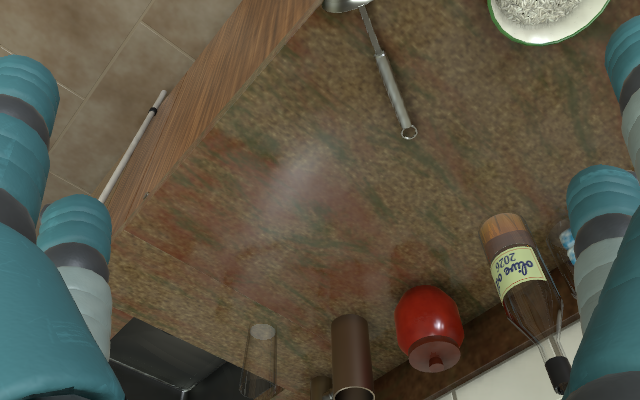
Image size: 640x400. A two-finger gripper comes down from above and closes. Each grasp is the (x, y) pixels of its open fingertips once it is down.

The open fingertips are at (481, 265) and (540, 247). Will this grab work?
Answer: No

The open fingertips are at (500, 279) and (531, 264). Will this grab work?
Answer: No

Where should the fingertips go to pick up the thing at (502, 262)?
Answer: [[489, 281], [543, 262]]

